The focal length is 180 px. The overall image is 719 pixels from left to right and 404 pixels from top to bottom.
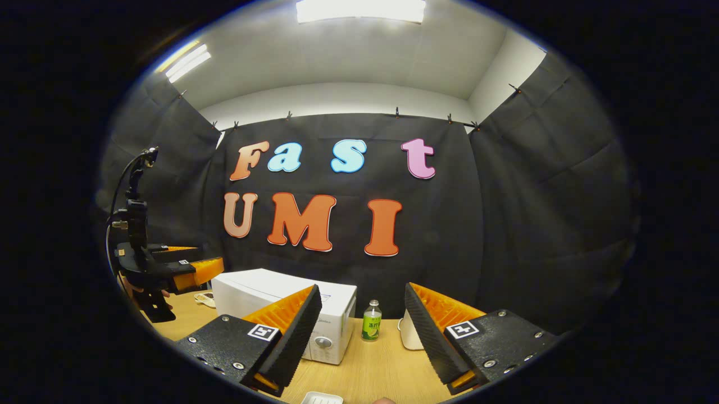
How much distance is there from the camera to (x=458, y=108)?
160.0 centimetres

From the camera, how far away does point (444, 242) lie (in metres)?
0.75

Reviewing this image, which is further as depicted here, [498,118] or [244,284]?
[498,118]

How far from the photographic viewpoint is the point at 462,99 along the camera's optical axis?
5.371 feet

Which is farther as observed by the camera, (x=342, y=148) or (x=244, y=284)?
(x=342, y=148)

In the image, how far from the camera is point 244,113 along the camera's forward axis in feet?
5.07

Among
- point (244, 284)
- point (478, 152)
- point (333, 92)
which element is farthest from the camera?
point (333, 92)

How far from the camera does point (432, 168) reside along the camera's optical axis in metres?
0.85

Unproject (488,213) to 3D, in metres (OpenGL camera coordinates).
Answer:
(0.643, -0.036, -0.732)

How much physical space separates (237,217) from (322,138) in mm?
722

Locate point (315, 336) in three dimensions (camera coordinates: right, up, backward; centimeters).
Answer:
(-10.1, -32.5, -28.7)

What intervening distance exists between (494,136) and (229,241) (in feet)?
5.59

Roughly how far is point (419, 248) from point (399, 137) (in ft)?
2.20

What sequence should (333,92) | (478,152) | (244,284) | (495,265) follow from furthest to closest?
(333,92) > (478,152) > (495,265) > (244,284)

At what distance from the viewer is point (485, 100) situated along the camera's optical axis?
1.27 meters

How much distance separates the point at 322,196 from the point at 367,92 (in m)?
1.67

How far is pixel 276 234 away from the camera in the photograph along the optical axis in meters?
0.81

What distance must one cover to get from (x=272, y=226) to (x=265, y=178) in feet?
1.05

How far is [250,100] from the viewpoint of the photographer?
161.5 cm

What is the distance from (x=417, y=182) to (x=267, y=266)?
0.91 metres

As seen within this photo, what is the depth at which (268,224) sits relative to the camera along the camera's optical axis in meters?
0.84

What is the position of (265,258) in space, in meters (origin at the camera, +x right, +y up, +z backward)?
(-0.492, -0.301, -0.800)

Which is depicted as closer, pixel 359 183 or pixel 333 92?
pixel 359 183
